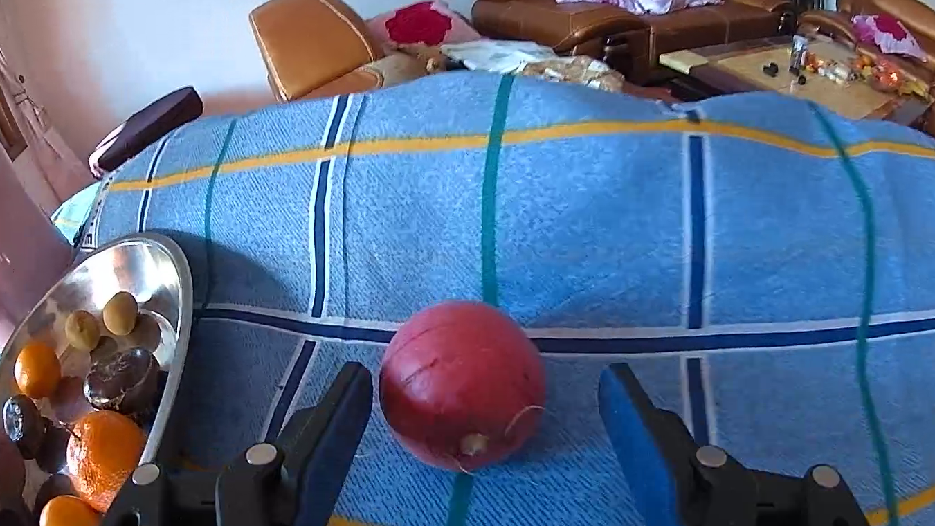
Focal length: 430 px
(1) need width of the round red pomegranate near <461, 381>
(Unit: cm) Tell me briefly.
Solution: 4.5 centimeters wide.
(2) What's the distance to the round red pomegranate near <461, 381> from the camera position? (Unit: cm) Answer in a sentence.
Solution: The round red pomegranate near <461, 381> sits about 10.4 centimeters away.
